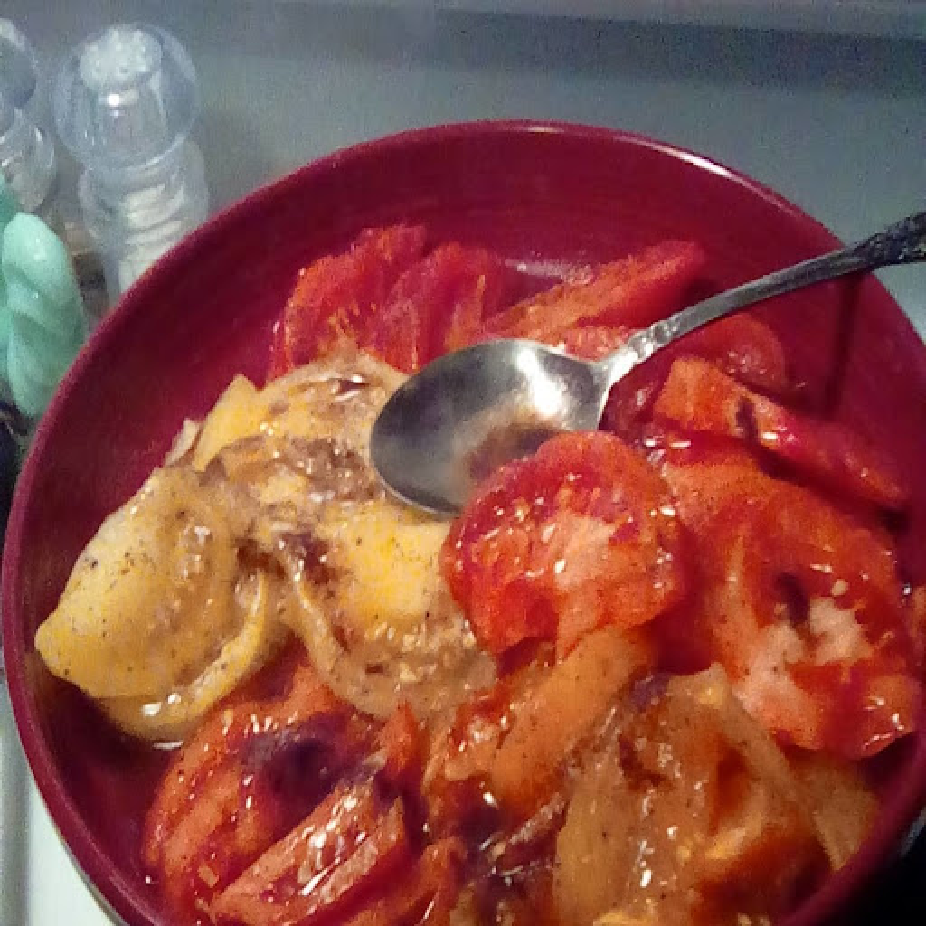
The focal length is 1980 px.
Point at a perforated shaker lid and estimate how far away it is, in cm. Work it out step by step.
Position in the image: (125, 100)
Endpoints: (91, 172), (160, 29)
Size in the image = sqrt((160 - 91)^2 + (172 - 29)^2) = 159 px
Actual size: about 4.0 cm
Depth = focal length * actual size / size in the image = 1980 * 4.0 / 159 = 49.8 cm
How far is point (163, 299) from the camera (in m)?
0.450
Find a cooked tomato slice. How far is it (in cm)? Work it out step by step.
Position in the image: (798, 606)
Endpoints: (686, 451), (885, 744)
Size in the image = sqrt((885 - 686)^2 + (744 - 451)^2) = 354 px
Actual size: about 6.9 cm
Depth = focal length * actual size / size in the image = 1980 * 6.9 / 354 = 38.6 cm
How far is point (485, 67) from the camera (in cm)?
49.4
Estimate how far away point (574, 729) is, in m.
0.371
